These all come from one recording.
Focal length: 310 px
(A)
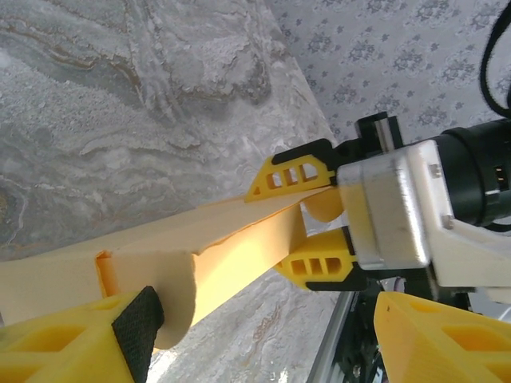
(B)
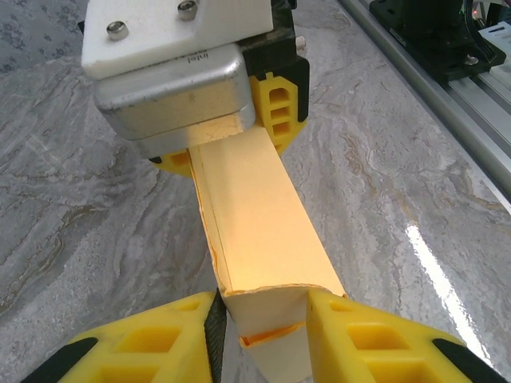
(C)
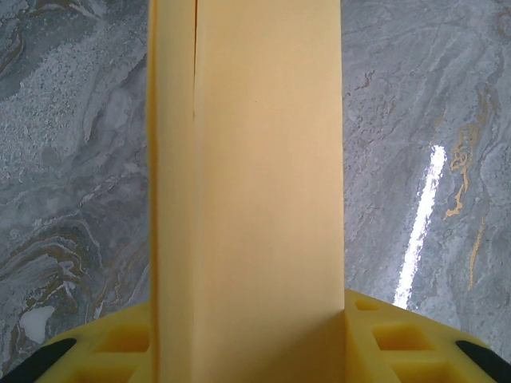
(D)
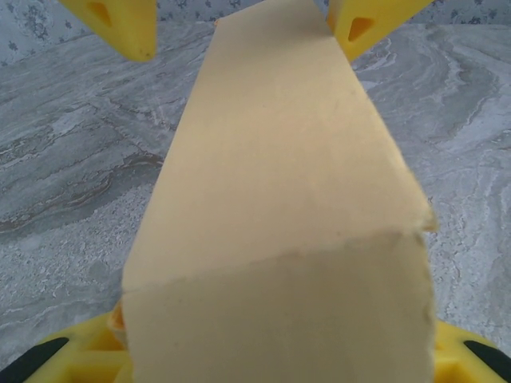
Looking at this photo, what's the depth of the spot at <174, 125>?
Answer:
The spot at <174, 125> sits about 284mm away.
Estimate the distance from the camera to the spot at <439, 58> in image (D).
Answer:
Its depth is about 355mm.
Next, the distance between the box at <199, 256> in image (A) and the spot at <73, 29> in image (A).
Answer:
My estimate is 251mm.
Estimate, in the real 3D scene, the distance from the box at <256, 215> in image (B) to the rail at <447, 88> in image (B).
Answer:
They're about 301mm apart.
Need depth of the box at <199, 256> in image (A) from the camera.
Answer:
Around 94mm.
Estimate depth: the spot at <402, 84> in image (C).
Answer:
182mm, roughly.
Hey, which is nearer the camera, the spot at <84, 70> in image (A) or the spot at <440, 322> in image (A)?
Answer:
Should be the spot at <440, 322> in image (A).
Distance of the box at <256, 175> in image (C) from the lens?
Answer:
Depth: 73mm.
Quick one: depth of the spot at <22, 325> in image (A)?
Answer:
Maybe 69mm.
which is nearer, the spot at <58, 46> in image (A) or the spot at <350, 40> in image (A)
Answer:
Looks like the spot at <58, 46> in image (A).
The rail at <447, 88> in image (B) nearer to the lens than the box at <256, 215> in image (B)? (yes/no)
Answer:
No.
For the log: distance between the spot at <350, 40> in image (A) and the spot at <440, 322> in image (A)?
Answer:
They're about 644mm apart.
